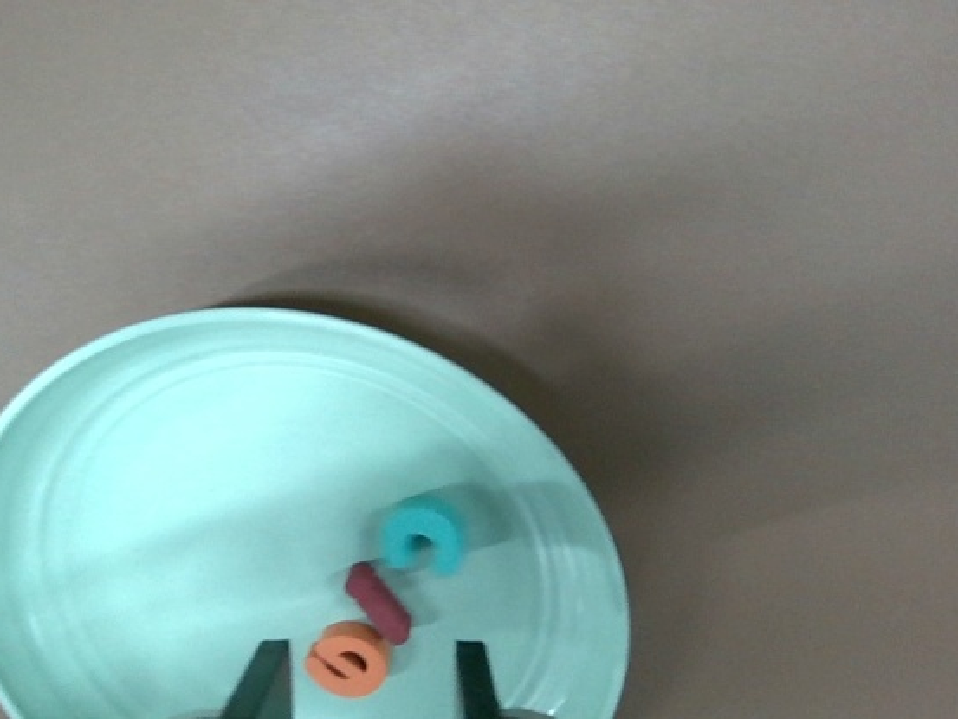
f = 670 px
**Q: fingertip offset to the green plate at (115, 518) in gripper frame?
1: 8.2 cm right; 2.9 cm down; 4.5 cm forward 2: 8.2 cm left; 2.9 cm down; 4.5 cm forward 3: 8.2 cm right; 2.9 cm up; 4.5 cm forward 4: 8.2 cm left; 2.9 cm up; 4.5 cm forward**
4

